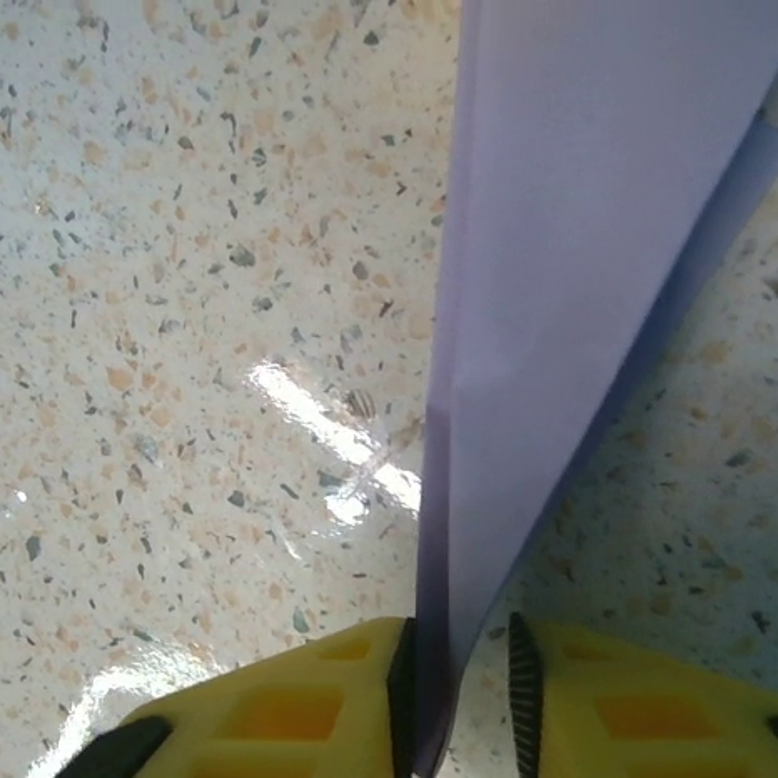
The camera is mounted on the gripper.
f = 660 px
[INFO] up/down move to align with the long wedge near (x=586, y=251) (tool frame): up 5.4 centimetres
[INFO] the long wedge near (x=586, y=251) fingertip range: 5.7 centimetres
